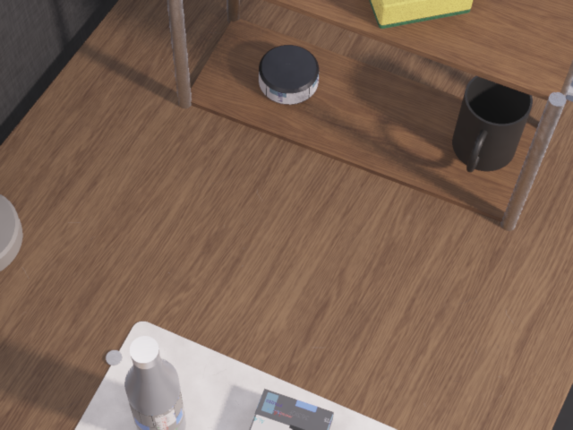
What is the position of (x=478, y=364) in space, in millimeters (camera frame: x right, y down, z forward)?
(241, 187, 1408)

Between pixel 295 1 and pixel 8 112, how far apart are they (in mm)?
501

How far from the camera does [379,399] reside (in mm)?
1383

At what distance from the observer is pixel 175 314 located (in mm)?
1433

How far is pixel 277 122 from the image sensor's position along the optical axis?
1.572m

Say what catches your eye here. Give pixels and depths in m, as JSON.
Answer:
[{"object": "mug", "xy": [484, 136], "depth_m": 1.454}, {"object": "can", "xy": [288, 74], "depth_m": 1.570}]

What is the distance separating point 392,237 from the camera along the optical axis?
4.905 feet

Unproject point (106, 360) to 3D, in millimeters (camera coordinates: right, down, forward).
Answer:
(-223, 181, 1397)

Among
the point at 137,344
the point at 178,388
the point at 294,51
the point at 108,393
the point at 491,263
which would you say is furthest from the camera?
the point at 294,51

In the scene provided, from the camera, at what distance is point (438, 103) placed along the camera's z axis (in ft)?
5.229

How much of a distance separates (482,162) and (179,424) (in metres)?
0.543

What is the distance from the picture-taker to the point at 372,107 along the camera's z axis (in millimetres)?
1588

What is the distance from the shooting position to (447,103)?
1.594 m

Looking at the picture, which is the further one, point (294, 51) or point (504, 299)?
point (294, 51)

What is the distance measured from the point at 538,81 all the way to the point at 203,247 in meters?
0.488

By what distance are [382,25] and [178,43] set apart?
302 mm

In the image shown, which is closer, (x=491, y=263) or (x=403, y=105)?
(x=491, y=263)

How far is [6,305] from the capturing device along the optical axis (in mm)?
1435
